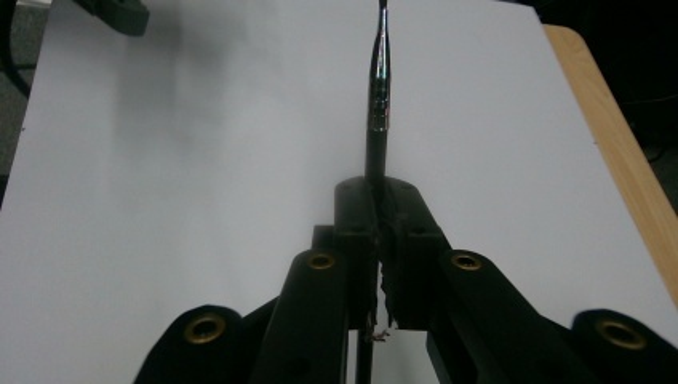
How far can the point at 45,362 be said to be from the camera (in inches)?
7.19

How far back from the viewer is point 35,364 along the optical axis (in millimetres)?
182

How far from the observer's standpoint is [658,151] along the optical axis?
54.48 inches

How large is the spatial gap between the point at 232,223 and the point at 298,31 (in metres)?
0.20

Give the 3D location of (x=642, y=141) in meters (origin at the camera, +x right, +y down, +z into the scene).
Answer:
(1.177, -0.193, 1.337)

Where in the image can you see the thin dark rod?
[379,88]

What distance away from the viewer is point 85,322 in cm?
19.4

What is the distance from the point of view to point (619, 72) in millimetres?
1218

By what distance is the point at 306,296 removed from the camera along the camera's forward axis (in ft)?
0.20

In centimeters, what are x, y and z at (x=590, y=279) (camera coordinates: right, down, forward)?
(21.3, 7.4, 29.1)

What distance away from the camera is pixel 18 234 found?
20.3 centimetres

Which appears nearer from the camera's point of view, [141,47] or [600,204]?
[141,47]

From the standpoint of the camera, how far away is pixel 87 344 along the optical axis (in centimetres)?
19.0

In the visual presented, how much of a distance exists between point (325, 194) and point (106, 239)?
0.14 m

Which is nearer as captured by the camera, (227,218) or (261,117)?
(227,218)

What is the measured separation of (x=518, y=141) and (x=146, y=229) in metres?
0.33

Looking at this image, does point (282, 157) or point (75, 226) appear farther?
point (282, 157)

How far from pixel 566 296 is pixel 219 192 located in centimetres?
28.2
